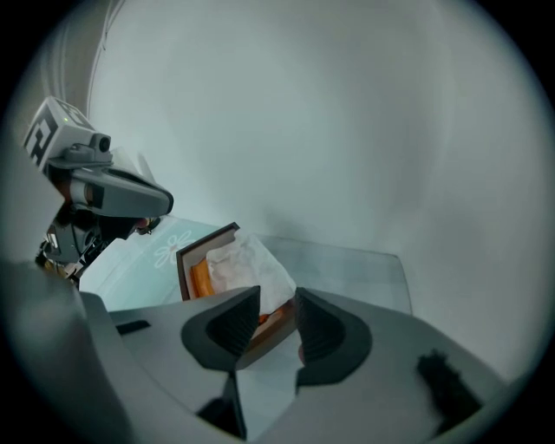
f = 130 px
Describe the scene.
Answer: A wide-angle camera looks past a gripper's dark fingers at an open brown box on a pale surface. The box holds a crumpled white cloth or tissue and something orange. Another gripper device with a black-and-white marker is on the left, and a plain pale wall fills the background.
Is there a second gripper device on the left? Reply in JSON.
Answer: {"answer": "yes"}
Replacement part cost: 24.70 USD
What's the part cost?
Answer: 24.70 USD
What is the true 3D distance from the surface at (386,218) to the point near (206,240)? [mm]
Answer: approx. 348 mm
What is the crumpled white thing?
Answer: A cloth or tissue
